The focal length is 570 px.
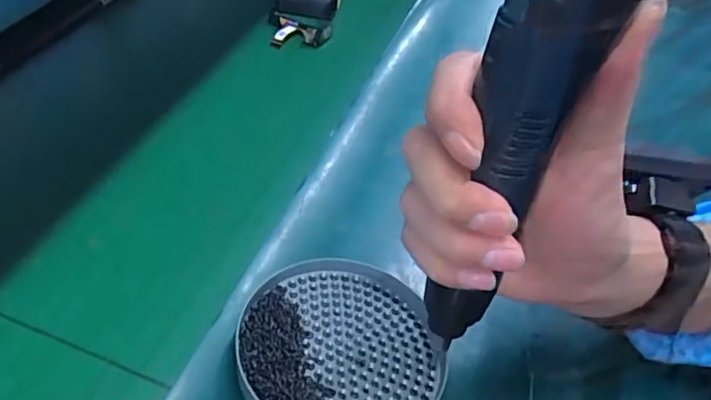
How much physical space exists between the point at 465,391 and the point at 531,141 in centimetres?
16.8

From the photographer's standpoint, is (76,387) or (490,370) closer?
(76,387)

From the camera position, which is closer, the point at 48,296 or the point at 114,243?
the point at 48,296

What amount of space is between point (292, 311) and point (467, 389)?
0.109 meters

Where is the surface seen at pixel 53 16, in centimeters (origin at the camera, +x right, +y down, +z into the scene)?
(-29.1, -17.6, 53.4)

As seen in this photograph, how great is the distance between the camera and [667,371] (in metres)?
0.349

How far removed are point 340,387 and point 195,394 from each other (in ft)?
0.252

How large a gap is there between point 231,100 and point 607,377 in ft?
1.134

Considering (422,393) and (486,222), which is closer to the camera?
(486,222)

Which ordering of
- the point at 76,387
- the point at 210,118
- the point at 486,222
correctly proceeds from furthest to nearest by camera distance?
the point at 210,118 → the point at 76,387 → the point at 486,222

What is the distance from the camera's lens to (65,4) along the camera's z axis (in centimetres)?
54.9

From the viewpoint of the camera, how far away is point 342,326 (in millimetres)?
322

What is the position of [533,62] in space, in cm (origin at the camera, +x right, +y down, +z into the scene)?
(5.9, -4.5, 20.3)

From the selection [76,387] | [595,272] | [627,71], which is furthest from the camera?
[76,387]

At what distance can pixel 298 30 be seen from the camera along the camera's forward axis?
57.2 centimetres

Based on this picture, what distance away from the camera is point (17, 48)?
489 mm

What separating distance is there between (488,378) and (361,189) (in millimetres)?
161

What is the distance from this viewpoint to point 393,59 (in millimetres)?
543

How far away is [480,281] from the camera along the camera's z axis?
0.244 meters

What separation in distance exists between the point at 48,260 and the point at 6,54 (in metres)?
0.238

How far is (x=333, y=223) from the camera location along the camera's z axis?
394 millimetres

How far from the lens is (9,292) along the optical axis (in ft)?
1.062

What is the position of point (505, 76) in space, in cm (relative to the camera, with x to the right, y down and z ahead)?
(5.0, -4.2, 20.5)
